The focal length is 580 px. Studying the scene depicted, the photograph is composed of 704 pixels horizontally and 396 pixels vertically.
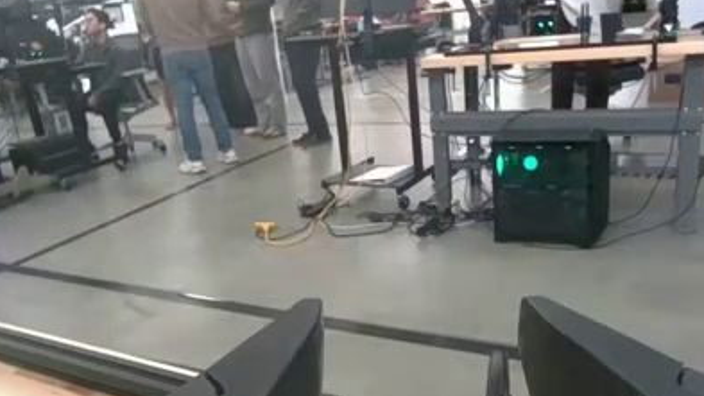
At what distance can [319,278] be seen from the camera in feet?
8.628

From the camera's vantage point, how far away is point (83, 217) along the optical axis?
12.756ft

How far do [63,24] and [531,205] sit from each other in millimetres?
4043

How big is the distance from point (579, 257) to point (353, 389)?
4.175 ft

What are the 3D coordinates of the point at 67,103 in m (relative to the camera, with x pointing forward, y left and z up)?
(4.725, 2.288, 0.760)

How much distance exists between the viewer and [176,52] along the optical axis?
4.103m

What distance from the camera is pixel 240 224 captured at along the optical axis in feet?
11.167

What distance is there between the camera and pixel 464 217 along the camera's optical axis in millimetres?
3098

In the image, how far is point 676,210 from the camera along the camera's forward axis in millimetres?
2726

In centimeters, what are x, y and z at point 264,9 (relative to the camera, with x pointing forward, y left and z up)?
(422.4, 62.8, 134.6)

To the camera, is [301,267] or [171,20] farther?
[171,20]

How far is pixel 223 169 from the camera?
4664 mm

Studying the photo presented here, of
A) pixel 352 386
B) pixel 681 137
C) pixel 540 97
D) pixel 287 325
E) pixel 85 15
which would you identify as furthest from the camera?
pixel 85 15

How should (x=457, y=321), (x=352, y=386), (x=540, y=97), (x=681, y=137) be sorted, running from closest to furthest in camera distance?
1. (x=352, y=386)
2. (x=457, y=321)
3. (x=681, y=137)
4. (x=540, y=97)

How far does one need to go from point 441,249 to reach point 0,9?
382.6 cm

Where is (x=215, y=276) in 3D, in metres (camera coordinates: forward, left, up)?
(2.756, 0.644, -0.375)

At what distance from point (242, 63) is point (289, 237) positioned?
6.584 feet

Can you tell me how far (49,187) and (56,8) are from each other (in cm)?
143.6

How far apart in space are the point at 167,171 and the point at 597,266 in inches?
141.30

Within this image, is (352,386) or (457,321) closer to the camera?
(352,386)

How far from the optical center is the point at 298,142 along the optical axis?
5062 millimetres

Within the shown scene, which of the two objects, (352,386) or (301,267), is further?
(301,267)

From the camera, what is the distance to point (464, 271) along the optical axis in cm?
251.9
